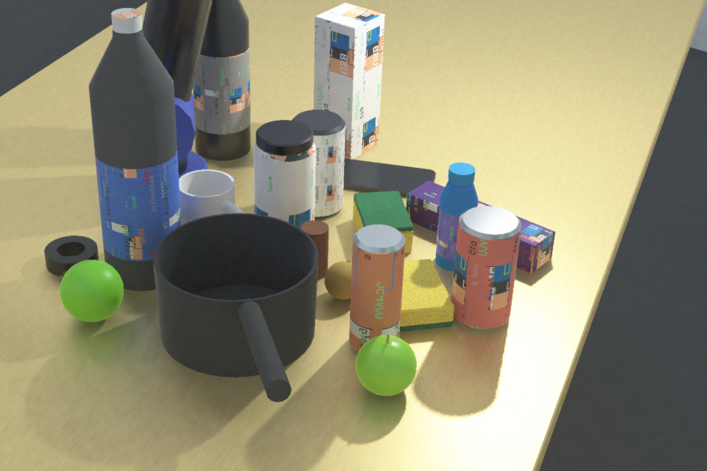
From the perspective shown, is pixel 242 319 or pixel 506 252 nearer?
pixel 242 319

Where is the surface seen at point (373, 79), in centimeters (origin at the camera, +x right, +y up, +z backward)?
(2.7, 21.0, -158.1)

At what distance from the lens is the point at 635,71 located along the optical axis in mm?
1897

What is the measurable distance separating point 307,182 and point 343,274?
0.126 meters

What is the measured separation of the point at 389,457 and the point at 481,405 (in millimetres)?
123

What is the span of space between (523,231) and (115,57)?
1.676ft

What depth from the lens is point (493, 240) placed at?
121.6 cm

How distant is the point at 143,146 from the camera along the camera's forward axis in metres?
1.231

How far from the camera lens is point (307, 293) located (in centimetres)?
119.6

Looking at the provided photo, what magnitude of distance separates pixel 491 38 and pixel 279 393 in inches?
44.84

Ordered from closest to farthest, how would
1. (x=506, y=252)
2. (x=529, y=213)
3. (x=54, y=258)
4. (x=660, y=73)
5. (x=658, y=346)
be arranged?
(x=506, y=252), (x=54, y=258), (x=529, y=213), (x=660, y=73), (x=658, y=346)

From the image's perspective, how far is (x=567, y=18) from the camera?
6.851ft

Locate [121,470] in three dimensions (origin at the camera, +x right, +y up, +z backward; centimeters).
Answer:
(-21.2, -21.5, -107.7)

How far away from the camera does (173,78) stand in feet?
4.601

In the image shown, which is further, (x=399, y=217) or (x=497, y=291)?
(x=399, y=217)

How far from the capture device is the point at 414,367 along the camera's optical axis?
1.165m

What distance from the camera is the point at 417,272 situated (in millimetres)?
1323

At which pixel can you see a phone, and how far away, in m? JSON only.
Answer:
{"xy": [384, 176], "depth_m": 1.552}
